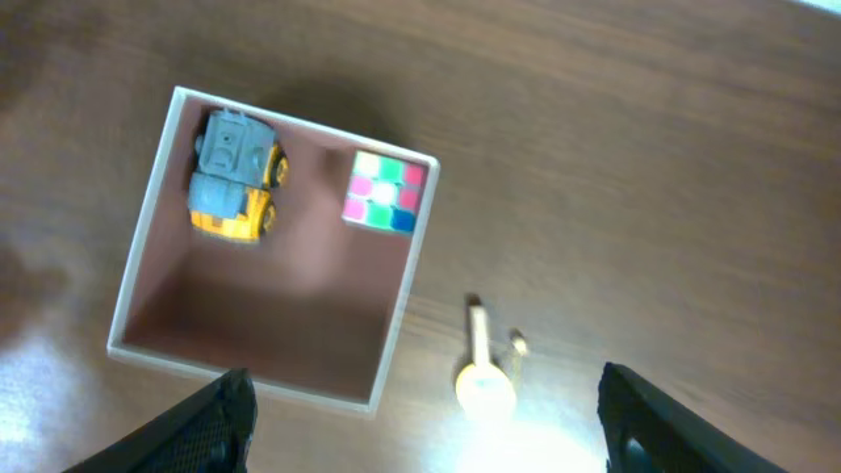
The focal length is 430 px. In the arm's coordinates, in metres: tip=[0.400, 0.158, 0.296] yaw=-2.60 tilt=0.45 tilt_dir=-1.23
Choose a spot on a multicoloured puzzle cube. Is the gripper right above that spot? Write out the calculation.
Multicoloured puzzle cube: at (386, 179)
Spot straight below the gripper: (386, 277)
Gap right in the picture ≈ -0.001 m
Gap up in the picture ≈ 0.084 m
Picture right, in the arm's axes = (cos(yaw), sin(yaw)) = (cos(-2.60), sin(-2.60)) = (-0.857, -0.516)
Picture up, in the arm's axes = (-sin(yaw), cos(yaw)) = (0.516, -0.857)
Move = gap right · picture right + gap up · picture up = -0.001 · (-0.857, -0.516) + 0.084 · (0.516, -0.857) = (0.044, -0.071) m
Target = tip + move = (0.400, 0.158) + (0.044, -0.071) = (0.444, 0.087) m
Distance to move = √(0.044² + (-0.071)²) = 0.084 m
Lined up (within 0.02 m)? 0.084 ≥ 0.02, so no
